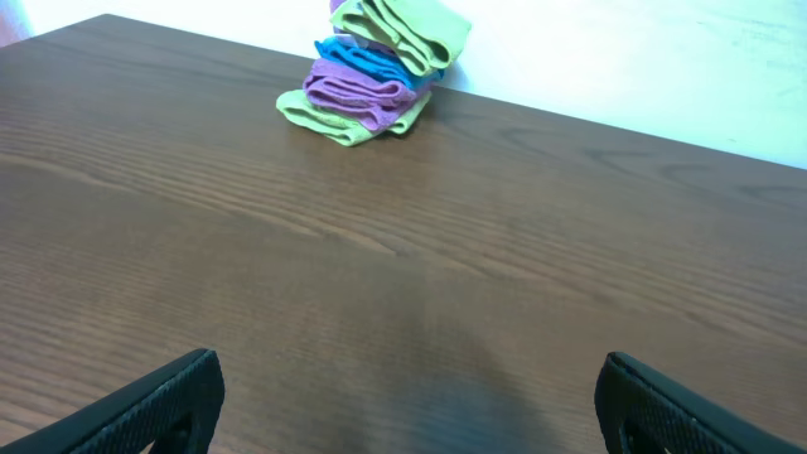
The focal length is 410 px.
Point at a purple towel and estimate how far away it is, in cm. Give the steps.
Pixel: (373, 101)
Edges: (305, 86), (407, 109)
Apparent size = sqrt((407 - 305)**2 + (109 - 86)**2) = 105 px
Physical size ~ 11.1 cm
Distance = focal length * physical size / apparent size = 410 * 11.1 / 105 = 43.3 cm
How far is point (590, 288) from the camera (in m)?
0.33
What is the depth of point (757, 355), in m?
0.31
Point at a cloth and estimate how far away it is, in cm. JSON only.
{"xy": [412, 25], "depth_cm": 40.4}
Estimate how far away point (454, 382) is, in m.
0.26
